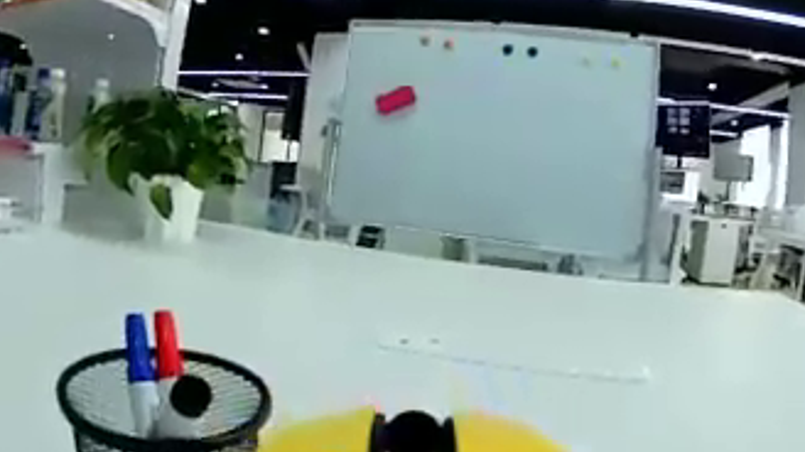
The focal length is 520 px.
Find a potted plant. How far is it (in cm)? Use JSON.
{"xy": [160, 155], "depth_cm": 87.5}
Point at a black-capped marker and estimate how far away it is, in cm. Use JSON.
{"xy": [190, 401], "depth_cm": 13.7}
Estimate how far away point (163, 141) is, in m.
0.866
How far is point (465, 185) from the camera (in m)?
1.393
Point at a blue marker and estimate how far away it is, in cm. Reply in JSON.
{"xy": [141, 367], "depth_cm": 18.7}
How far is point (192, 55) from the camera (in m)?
6.070
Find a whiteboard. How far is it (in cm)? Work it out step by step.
Position in the image: (501, 138)
Edge pixels: (470, 244), (497, 24)
Apparent span = √((497 − 470)² + (244 − 24)²) = 222 px
Physical span ≈ 60.7 cm
Depth = focal length × physical span ÷ apparent span = 520 × 60.7 ÷ 222 = 142.2 cm
